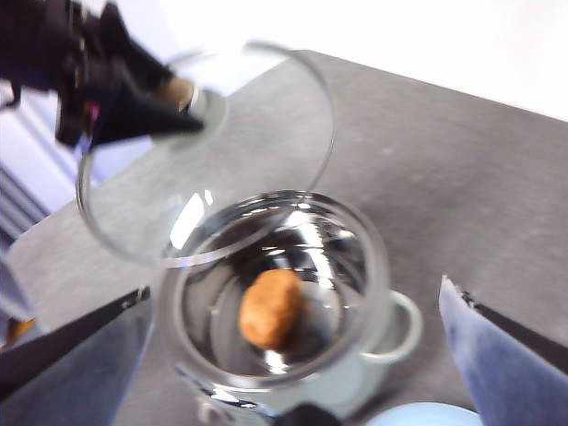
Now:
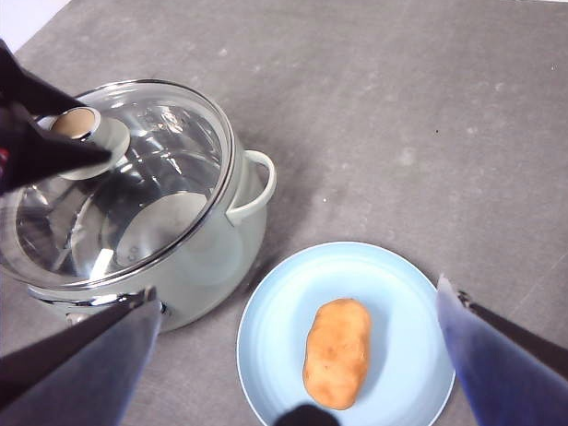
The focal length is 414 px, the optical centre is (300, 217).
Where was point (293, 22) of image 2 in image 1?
[465, 137]
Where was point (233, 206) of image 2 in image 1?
[369, 349]
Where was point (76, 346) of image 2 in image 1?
on the gripper
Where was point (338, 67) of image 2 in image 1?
[504, 199]
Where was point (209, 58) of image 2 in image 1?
[372, 155]
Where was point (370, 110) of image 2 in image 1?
[531, 258]
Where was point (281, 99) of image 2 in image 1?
[434, 217]
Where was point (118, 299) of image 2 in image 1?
[241, 405]
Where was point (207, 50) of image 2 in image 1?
[372, 146]
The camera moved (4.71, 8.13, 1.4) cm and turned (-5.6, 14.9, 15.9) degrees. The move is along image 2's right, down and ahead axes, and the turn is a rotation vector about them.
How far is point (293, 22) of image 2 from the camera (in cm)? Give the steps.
Same point in image 1: (465, 137)
Lens distortion: small
With the camera's turn undone = (465, 137) rotated by (5.6, -14.9, -15.9) degrees = (321, 74)
Disparity in y = 74 - 22 = 52 px
Pixels from centre = 74 - 217 = -143 px
Depth = (focal length · move down - pixels from centre · move ahead) / disparity = (414 · 8.13 - (-143) · 1.4) / 52 = (3365.82 - (-200.2)) / 52 = 3566.02 / 52 = 68.6 cm
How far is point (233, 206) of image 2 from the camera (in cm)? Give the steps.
Same point in image 1: (369, 349)
Lens distortion: small
With the camera's turn undone = (369, 349) rotated by (5.6, -14.9, -15.9) degrees = (288, 296)
Disparity in y = 296 - 206 = 90 px
Pixels from centre = 296 - 217 = 79 px
Depth = (focal length · move down - pixels from centre · move ahead) / disparity = (414 · 8.13 - 79 · 1.4) / 90 = (3365.82 - 110.6) / 90 = 3255.22 / 90 = 36.2 cm
